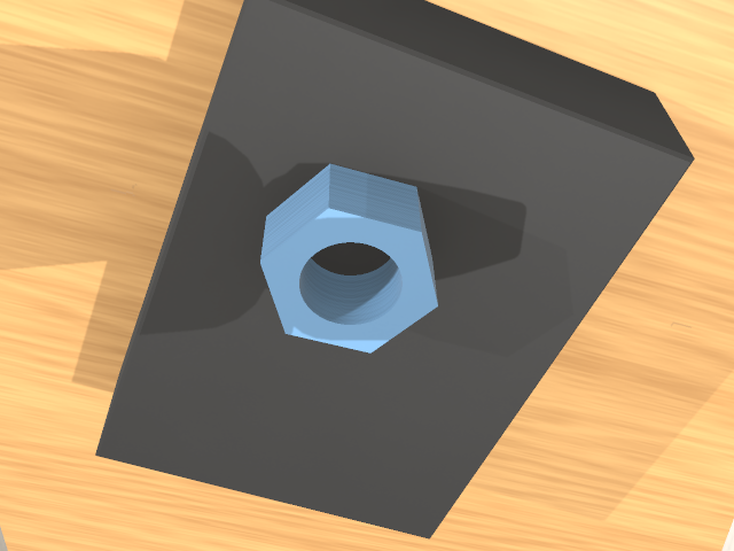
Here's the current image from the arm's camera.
The nut located at column 341, row 296 lies at roughly 7.8 inches from the camera.
From the lens, the spot at column 640, row 40 is about 8.1 inches away.
Relative to the camera, the spot at column 265, row 141 sits at a depth of 7.3 inches.
Measured from the camera, the closer of the box located at column 501, row 232 and the spot at column 92, row 277 is the box located at column 501, row 232.
The depth at the spot at column 613, row 397 is 10.7 inches.
In camera coordinates, the spot at column 650, row 76 has a depth of 8.3 inches.
The distance between the lens and the spot at column 393, row 367 is 8.7 inches.
The spot at column 588, row 194 appears at a camera distance of 7.6 inches.
